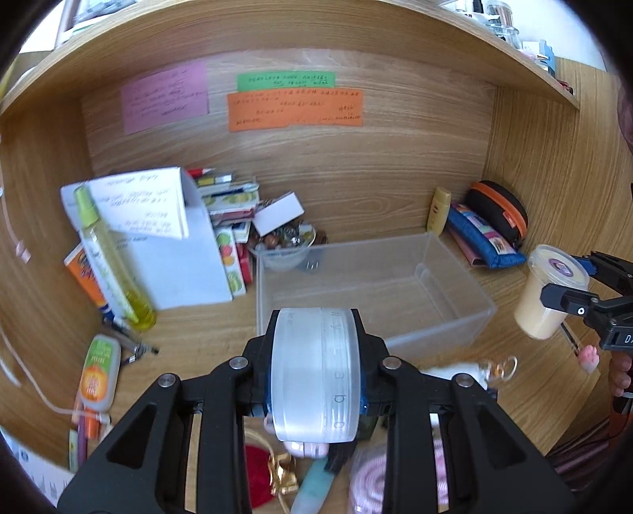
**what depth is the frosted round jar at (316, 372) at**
7.3 centimetres

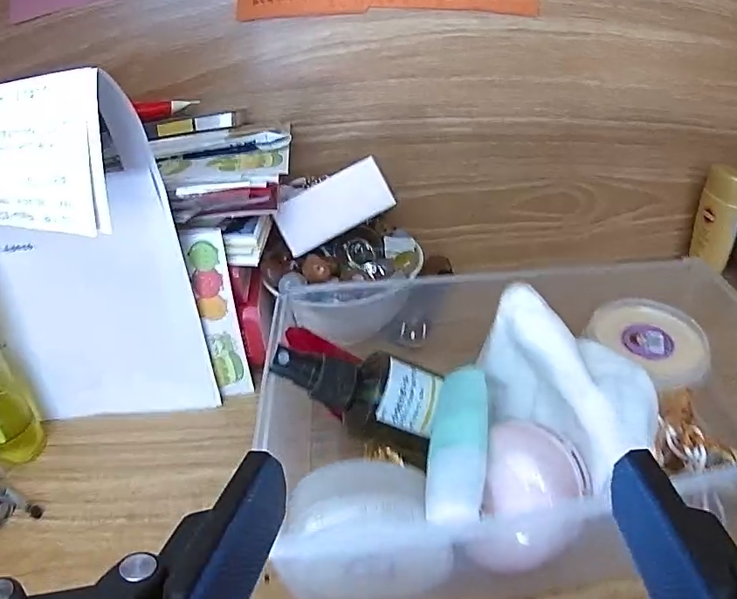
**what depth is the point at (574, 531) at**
16.7 centimetres

